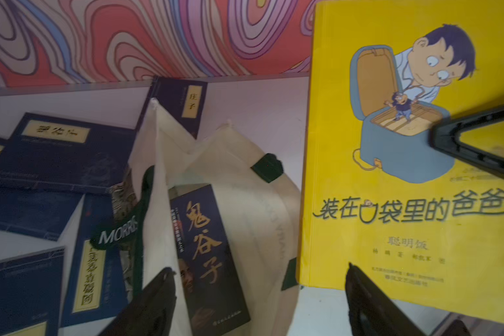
If I tell someone to run a cable straight from the camera to one object, which needs less cable, the yellow cartoon book near column 415, row 59 or the dark book near column 213, row 291? Answer in JSON.
Answer:
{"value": "the yellow cartoon book"}
Suppose the yellow cartoon book near column 415, row 59 gets carried past the dark book near column 213, row 291 to its far side. Would it go left or right across the image? Answer in JSON.
Answer:
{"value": "left"}
If the gripper's shell got scuffed by the yellow cartoon book near column 415, row 59, which side, right or left in the camera's view, would the scuff least likely be on? Answer in JSON.
Answer:
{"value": "left"}
If rows were numbered upward starting from the bottom edge, which of the yellow cartoon book near column 415, row 59 or the dark book near column 213, row 291 would be in a lower-numbered row? Answer in JSON.
Answer:
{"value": "the dark book"}
Discarding the one that sits higher in the picture, which of the dark book near column 213, row 291 or the yellow cartoon book near column 415, row 59 is kept? Answer in JSON.
Answer:
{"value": "the dark book"}
